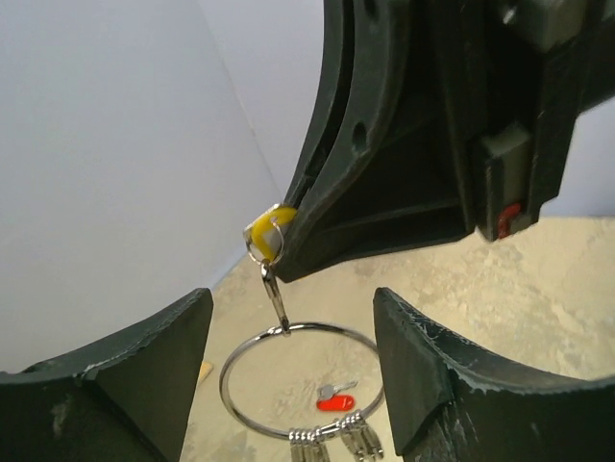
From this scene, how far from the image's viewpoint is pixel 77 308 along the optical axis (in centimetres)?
59.1

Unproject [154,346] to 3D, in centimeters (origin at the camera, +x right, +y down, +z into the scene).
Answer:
(-3.9, 2.8, 9.2)

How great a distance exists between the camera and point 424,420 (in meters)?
0.084

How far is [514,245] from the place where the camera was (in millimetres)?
585

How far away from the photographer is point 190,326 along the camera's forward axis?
0.121 metres

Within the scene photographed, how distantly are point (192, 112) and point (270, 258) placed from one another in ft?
2.274

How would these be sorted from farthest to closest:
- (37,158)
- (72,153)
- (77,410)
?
(72,153), (37,158), (77,410)

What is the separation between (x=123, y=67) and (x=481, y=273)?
2.225 ft

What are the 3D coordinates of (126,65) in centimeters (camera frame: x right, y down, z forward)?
(-32.2, -29.0, 63.9)

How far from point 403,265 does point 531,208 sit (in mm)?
528

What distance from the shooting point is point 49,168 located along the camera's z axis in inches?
21.80

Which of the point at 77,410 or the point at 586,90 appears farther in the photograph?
the point at 586,90

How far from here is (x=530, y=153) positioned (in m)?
0.098

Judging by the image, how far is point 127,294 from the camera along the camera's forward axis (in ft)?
2.149

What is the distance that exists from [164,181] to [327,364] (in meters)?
0.452

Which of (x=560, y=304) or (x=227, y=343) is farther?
(x=227, y=343)

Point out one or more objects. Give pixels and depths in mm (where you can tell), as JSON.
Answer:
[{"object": "keyring", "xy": [231, 366]}, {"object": "small silver key", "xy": [332, 390], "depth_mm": 481}]

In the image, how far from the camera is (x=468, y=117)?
9.3 centimetres
